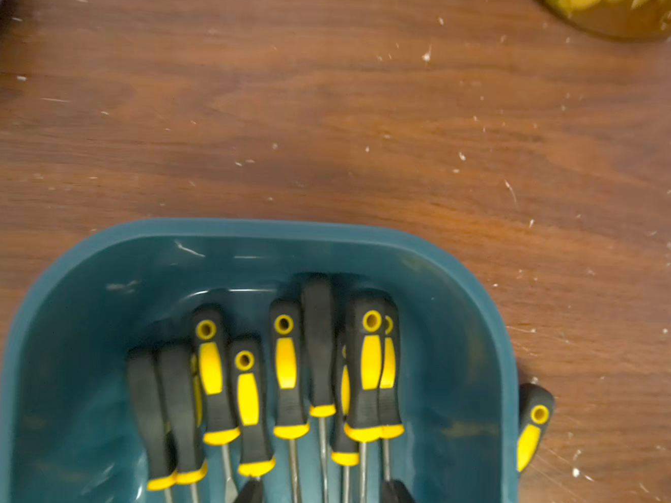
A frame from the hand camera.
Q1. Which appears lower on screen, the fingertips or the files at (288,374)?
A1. The fingertips are lower in the picture.

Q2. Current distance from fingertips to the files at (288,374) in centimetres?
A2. Something like 6.5 centimeters.

